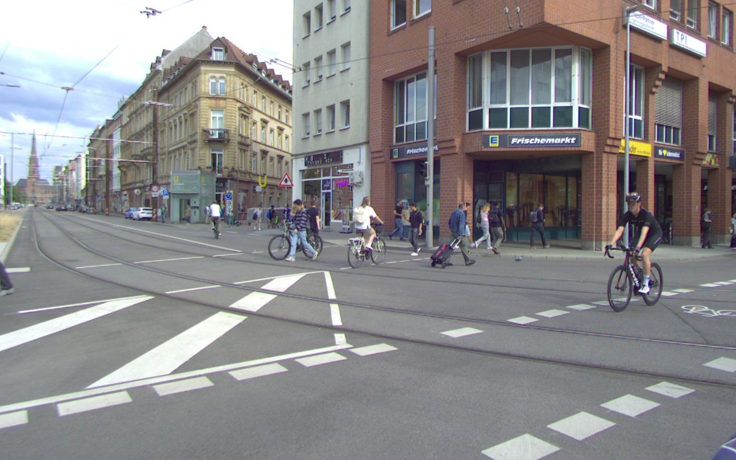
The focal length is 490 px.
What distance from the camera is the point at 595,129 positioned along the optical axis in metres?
18.2

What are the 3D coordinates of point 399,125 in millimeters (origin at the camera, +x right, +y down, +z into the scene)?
(1483, -4788, 22994)

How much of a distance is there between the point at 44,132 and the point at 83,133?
10.3ft

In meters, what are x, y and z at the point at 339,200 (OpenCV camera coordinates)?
(-1.84, -1.80, 30.42)

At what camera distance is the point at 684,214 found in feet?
75.4

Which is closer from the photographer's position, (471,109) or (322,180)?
(471,109)

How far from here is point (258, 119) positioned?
5436 centimetres

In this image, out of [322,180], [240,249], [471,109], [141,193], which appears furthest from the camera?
[141,193]

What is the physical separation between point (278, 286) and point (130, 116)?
8000cm

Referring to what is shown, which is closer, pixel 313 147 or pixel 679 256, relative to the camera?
pixel 679 256

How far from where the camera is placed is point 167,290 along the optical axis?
27.8ft

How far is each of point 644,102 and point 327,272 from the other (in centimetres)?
1704

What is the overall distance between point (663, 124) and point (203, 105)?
1548 inches

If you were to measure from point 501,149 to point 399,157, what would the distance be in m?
5.21

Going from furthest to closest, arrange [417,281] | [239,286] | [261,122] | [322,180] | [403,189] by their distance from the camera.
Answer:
[261,122], [322,180], [403,189], [417,281], [239,286]

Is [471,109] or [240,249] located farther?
[471,109]

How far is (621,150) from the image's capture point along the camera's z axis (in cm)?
1934

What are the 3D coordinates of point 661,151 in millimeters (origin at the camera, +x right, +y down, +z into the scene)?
(12501, -3255, 21152)

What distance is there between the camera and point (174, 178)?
137 ft

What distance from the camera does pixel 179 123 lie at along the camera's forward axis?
54.1 metres

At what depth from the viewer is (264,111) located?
55935 mm

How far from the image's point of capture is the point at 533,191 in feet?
74.0

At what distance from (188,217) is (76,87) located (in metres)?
25.6
